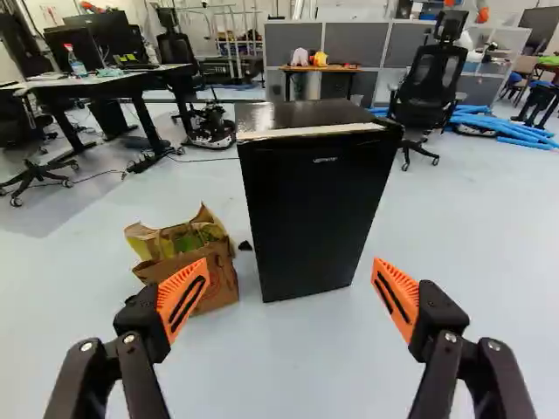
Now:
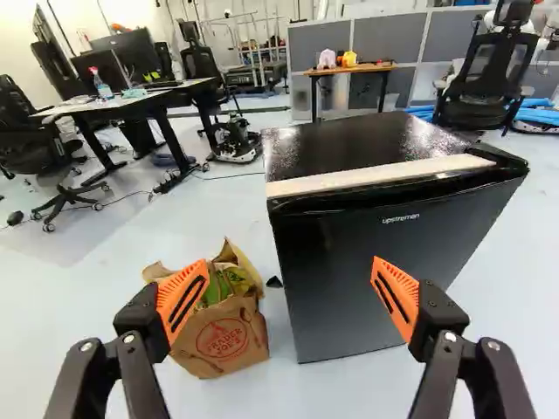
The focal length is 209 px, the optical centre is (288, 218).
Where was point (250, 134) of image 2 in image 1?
[226, 122]
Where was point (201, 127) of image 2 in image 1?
[176, 113]
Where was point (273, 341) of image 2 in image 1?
[242, 290]
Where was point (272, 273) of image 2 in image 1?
[243, 239]
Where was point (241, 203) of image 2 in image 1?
[216, 184]
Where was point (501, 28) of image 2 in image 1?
[438, 41]
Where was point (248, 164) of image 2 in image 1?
[224, 150]
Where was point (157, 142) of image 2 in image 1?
[129, 125]
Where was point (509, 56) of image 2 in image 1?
[444, 65]
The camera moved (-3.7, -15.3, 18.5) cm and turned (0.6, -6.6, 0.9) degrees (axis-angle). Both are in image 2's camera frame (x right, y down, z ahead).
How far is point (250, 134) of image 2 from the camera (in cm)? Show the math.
Same point in image 1: (226, 122)
Lens distortion: small
Corrected for the turn = (226, 122) rotated by (-0.6, 6.6, -0.9) degrees = (250, 128)
Parallax in y = 128 − 134 = -6 px, too small to triangulate
Depth ≈ 250.4 cm
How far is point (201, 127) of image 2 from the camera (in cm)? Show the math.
Same point in image 1: (176, 113)
Lens distortion: small
Corrected for the turn = (176, 113) rotated by (-0.6, 6.6, -0.9) degrees = (204, 123)
Parallax in y = 123 − 127 = -4 px, too small to triangulate
Depth ≈ 353.4 cm
